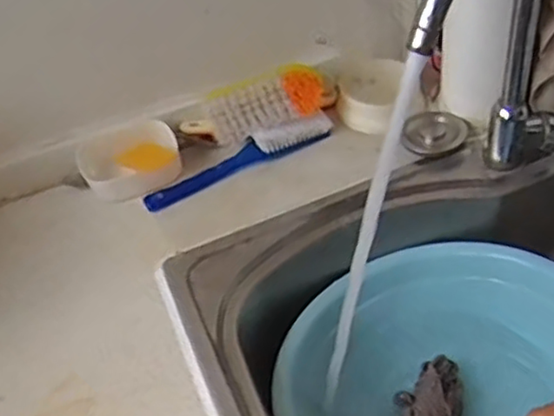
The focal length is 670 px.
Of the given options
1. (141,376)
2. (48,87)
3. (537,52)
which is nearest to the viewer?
(141,376)

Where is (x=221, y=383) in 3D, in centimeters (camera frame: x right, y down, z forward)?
(-4.6, 15.6, 61.7)

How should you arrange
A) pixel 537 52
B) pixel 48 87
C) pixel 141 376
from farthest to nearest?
1. pixel 48 87
2. pixel 537 52
3. pixel 141 376

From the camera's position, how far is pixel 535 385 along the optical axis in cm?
71.6

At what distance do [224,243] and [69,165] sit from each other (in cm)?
21.3

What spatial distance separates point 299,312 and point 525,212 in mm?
349

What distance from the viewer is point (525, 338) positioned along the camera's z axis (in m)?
0.745

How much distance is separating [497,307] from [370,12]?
1.232 feet

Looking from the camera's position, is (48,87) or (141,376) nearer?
(141,376)

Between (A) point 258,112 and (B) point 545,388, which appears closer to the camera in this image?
(B) point 545,388

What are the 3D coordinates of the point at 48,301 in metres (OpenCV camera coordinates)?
(-0.221, 0.093, 0.723)

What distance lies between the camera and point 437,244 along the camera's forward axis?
0.768 metres

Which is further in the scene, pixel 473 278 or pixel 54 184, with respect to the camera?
pixel 54 184

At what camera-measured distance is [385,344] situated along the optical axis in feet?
2.503

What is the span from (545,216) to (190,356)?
479 millimetres

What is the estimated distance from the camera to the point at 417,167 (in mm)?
767

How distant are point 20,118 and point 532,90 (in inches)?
23.52

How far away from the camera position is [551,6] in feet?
2.296

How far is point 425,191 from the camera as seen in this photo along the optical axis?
762 millimetres

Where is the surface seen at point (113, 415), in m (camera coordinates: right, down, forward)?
(-0.137, 0.180, 0.620)

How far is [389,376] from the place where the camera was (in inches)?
29.66

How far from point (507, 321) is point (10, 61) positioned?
62.4cm

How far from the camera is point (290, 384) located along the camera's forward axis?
67.4cm
